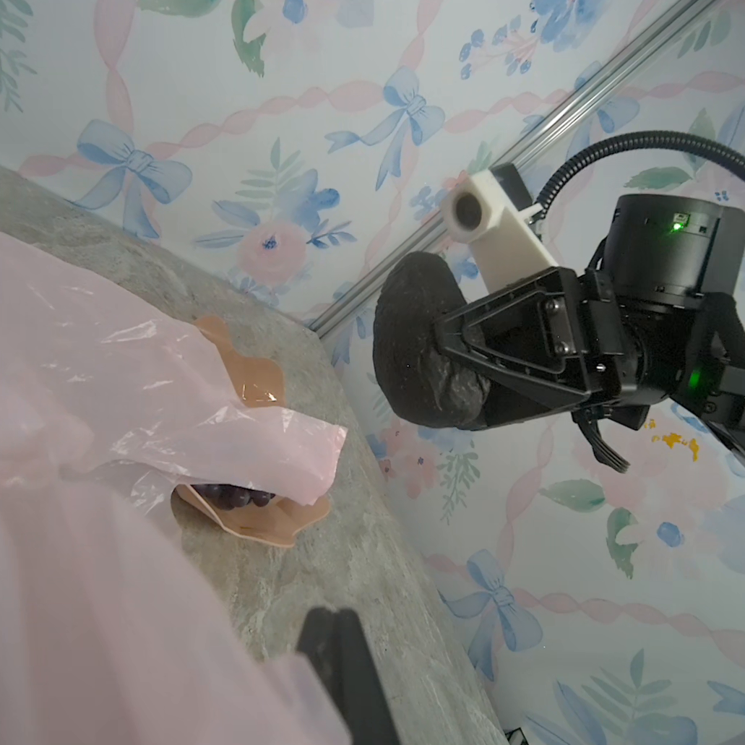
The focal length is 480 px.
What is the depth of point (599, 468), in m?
0.73
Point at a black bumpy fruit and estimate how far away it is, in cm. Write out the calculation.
Location: (423, 345)
Edge pixels: (397, 263), (446, 427)
Span in pixels = sqrt((446 - 397)^2 + (427 - 263)^2) = 171 px
Actual span ≈ 8.5 cm
Depth = focal length * actual span / span in pixels = 480 * 8.5 / 171 = 23.9 cm
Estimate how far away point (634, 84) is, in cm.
83.2
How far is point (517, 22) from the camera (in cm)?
70.3
